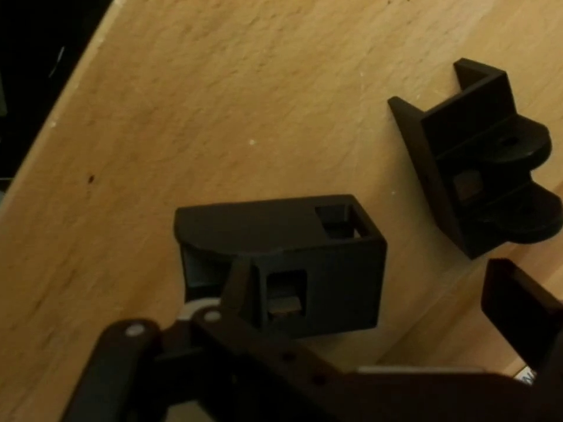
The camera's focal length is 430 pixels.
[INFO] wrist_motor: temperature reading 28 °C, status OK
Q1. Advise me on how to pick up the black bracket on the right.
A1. Grip its solid middle, not the thin prongs

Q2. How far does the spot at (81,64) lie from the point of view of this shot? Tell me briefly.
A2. Somewhere near 6.2 in.

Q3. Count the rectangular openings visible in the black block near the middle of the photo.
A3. There are two rectangular openings visible in the block.

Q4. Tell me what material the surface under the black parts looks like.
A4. Light brown wood

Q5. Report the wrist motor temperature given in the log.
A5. 28 °C

